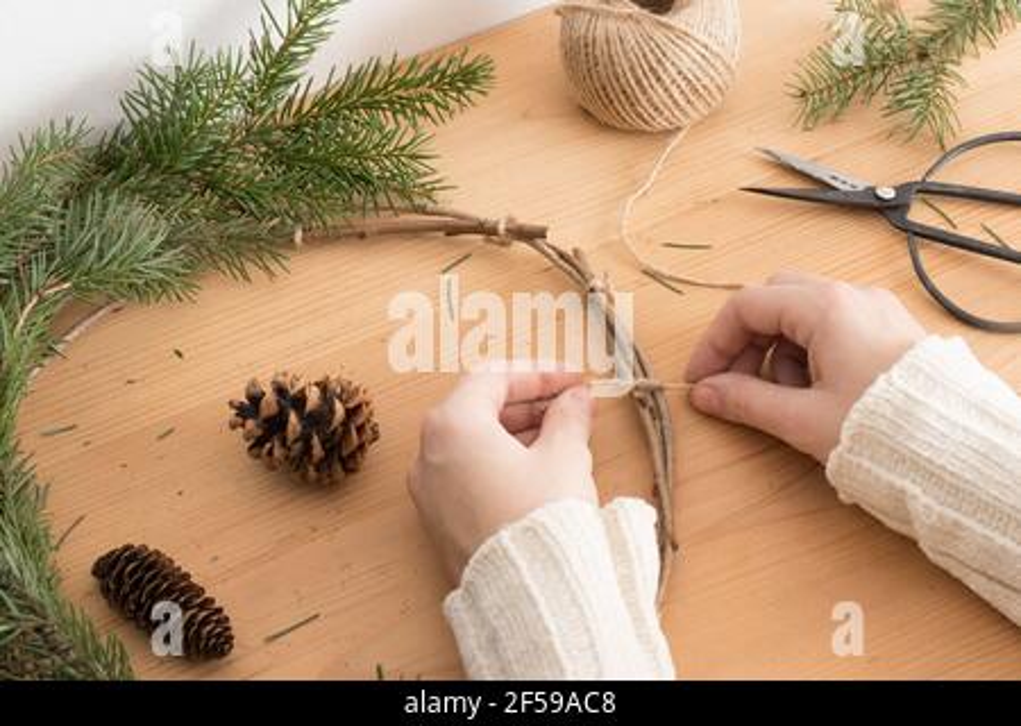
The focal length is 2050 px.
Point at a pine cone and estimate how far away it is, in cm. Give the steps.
Location: (307, 425)
Edge pixels: (234, 414), (377, 436)
Span in the image = √((377 - 234)² + (436 - 414)²) = 145 px
Real span ≈ 6.8 cm
Distance = focal length × real span / span in the image = 2050 × 6.8 / 145 = 96.1 cm
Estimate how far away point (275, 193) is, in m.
1.068
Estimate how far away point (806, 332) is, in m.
0.980
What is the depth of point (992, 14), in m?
1.144
